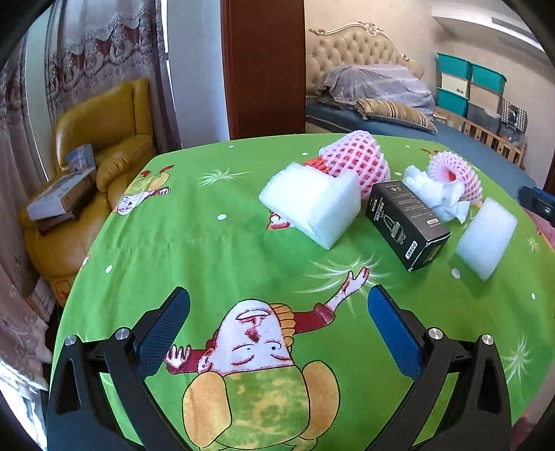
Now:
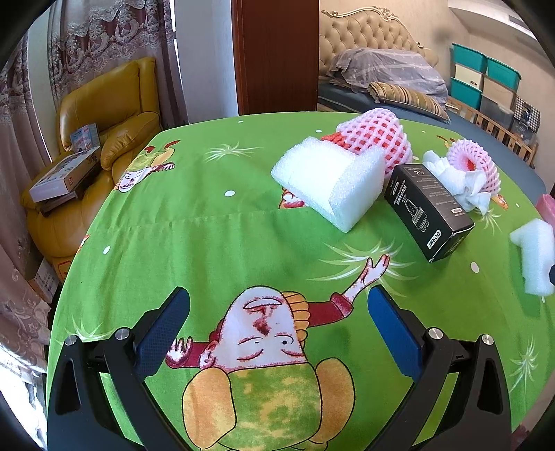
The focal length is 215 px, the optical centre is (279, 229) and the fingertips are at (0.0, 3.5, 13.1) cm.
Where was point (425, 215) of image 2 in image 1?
[402, 228]
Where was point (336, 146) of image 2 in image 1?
[316, 170]
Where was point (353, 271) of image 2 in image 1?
[335, 283]
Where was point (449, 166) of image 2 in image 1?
[427, 179]
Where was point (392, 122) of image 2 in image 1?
[369, 143]
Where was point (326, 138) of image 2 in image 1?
[308, 162]
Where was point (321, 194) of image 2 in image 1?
[301, 215]
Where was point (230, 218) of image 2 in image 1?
[222, 240]
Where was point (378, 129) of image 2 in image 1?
[356, 151]
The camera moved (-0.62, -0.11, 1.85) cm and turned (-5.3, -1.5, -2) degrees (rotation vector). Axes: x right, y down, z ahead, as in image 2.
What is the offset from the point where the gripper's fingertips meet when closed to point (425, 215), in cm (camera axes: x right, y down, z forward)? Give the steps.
Match in image 1: (402, 228)
Lens distortion: too large to triangulate
Estimated depth ≈ 14.4 cm
Right of the camera ≈ 11.8 cm
Down from the camera ≈ -1.2 cm
From the fingertips = (right, down, depth) − fingertips = (11.8, -1.2, 14.4) − (0.0, 3.5, 13.1) = (11.8, -4.7, 1.3) cm
Is that point where the fingertips would close? no
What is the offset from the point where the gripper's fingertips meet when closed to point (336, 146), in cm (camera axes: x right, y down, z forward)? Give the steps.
Match in image 1: (316, 170)
Lens distortion: too large to triangulate
Estimated depth ≈ 16.7 cm
Right of the camera ≈ 4.8 cm
Down from the camera ≈ -7.0 cm
From the fingertips = (right, down, depth) − fingertips = (4.8, -7.0, 16.7) − (0.0, 3.5, 13.1) = (4.8, -10.5, 3.6) cm
Is that point where the fingertips would close? no
